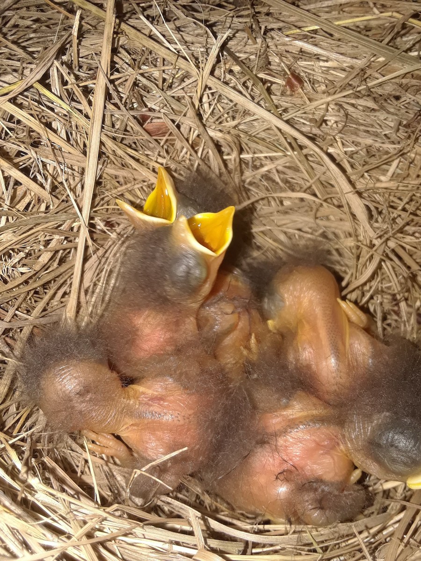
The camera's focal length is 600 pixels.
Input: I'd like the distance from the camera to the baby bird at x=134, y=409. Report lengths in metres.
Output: approx. 0.126 m
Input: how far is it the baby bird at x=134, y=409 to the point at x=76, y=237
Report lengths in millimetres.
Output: approx. 42 mm
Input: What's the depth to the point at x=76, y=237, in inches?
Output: approx. 5.5 in
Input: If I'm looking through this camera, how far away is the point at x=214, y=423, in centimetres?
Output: approx. 12.4 cm
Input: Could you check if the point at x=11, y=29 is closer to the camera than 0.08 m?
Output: no
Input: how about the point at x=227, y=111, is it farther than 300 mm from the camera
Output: no
